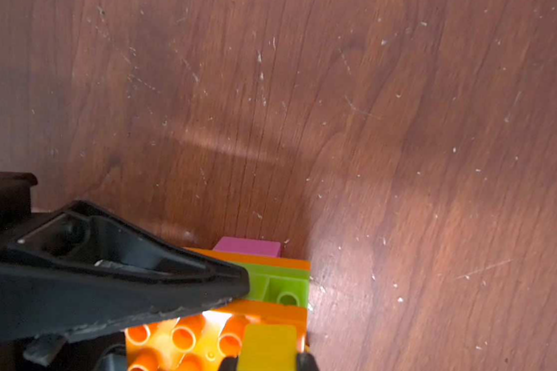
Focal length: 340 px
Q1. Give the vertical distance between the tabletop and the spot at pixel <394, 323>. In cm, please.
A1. 0.0

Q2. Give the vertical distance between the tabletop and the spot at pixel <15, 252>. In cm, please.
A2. 8.2

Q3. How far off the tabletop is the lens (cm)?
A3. 16.3

